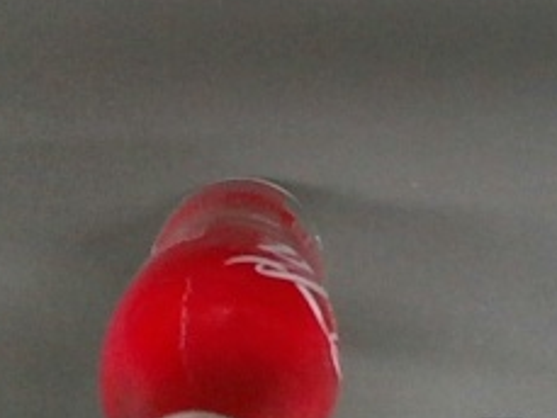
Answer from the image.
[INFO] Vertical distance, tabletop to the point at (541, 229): 0.0 cm
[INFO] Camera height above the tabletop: 29.4 cm
